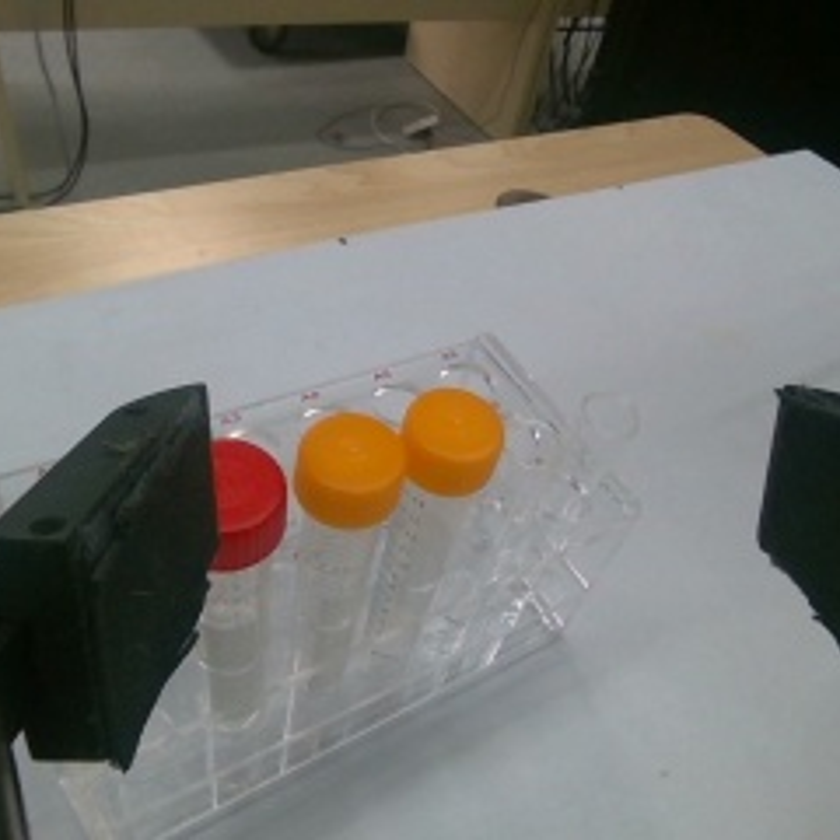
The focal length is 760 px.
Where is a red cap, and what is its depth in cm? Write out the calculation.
Pixel: (250, 488)
Opposite edges: (248, 442), (248, 565)
Size in the image = 565 - 442 = 123 px
Real size ≈ 2.1 cm
Distance from the camera = focal length * real size / size in the image = 760 * 2.1 / 123 = 13.0 cm
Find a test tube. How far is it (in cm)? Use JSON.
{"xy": [453, 425], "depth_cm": 15.2}
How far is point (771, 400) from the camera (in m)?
0.367
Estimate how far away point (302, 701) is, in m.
0.203
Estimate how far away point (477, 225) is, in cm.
42.9
